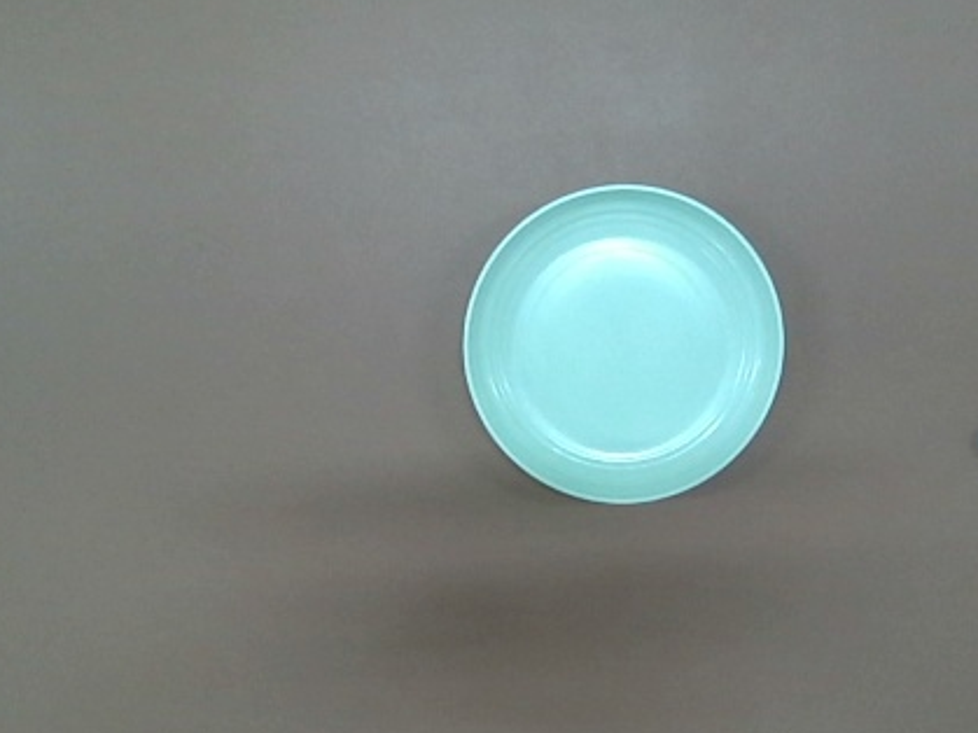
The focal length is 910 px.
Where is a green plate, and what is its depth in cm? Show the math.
Position in the image: (626, 323)
Edge pixels: (510, 456), (735, 232)
Apparent span = sqrt((735 - 510)**2 + (456 - 232)**2) = 317 px
True span ~ 19.5 cm
Depth = focal length * true span / apparent span = 910 * 19.5 / 317 = 56.0 cm
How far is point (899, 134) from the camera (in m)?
0.558
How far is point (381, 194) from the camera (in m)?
0.571
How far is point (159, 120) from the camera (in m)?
0.566
